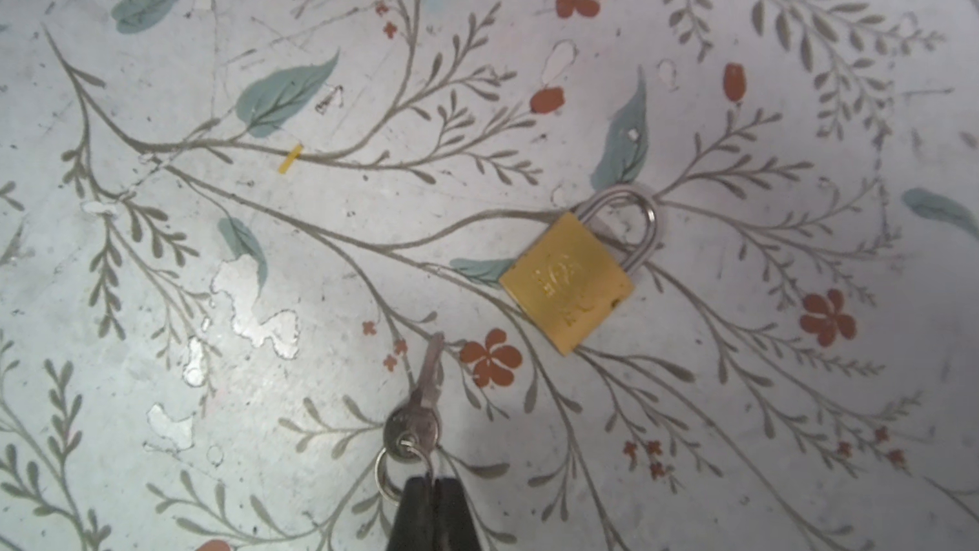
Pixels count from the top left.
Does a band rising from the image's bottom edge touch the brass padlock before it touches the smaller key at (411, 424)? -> no
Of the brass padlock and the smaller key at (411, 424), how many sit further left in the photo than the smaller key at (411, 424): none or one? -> none
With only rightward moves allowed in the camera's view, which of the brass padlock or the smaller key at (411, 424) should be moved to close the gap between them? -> the smaller key
